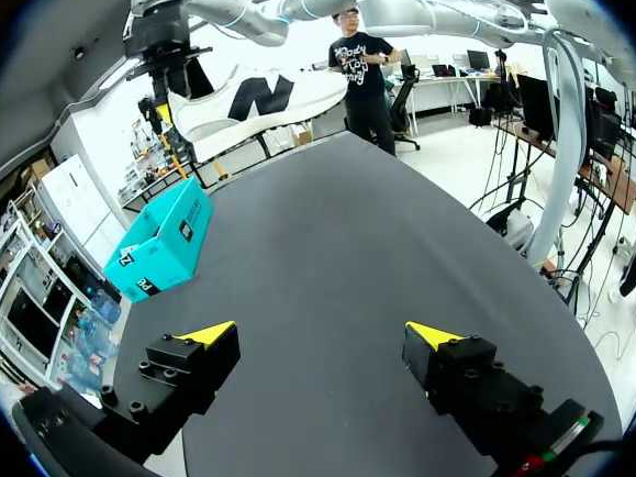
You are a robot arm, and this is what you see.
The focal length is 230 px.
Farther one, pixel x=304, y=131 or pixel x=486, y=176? Pixel x=304, y=131, by depth.
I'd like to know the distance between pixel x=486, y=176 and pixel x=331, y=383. Estimated: 221.1 centimetres.
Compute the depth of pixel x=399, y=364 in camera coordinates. About 26.7 centimetres.
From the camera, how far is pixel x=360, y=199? 58.2 centimetres, roughly.
